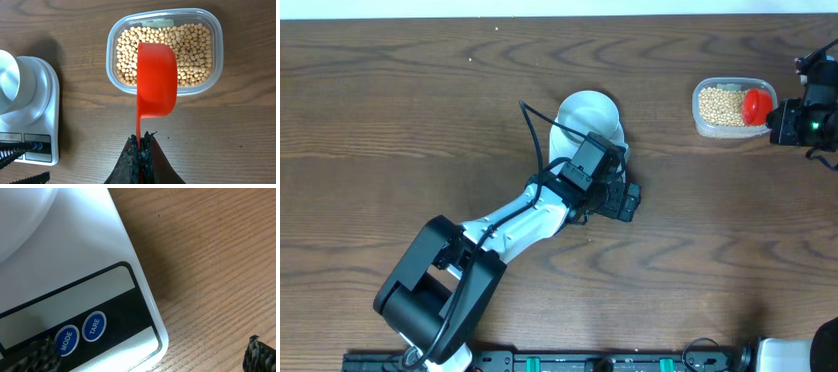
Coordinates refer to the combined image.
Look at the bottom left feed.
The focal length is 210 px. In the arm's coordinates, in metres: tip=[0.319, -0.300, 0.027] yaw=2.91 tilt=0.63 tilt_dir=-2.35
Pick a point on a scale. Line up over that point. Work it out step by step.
Scale: at (93, 253)
Spot straight below the gripper: (138, 343)
Error right in the image: about -0.025 m
Error up in the image: about 0.046 m
Image right, in the arm's axes = (cos(yaw), sin(yaw)) = (cos(2.91), sin(2.91)) = (-0.973, 0.230)
Image up, in the arm's axes = (-sin(yaw), cos(yaw)) = (-0.230, -0.973)
Move = error right * image right + error up * image up = -0.025 * (-0.973, 0.230) + 0.046 * (-0.230, -0.973) = (0.014, -0.051) m
New position = tip + move = (0.319, -0.300) + (0.014, -0.051) = (0.333, -0.351) m
Length of the move = sqrt(0.014^2 + (-0.051)^2) = 0.053 m
Lined up before moving (within 0.02 m)? 0.053 >= 0.02, so no
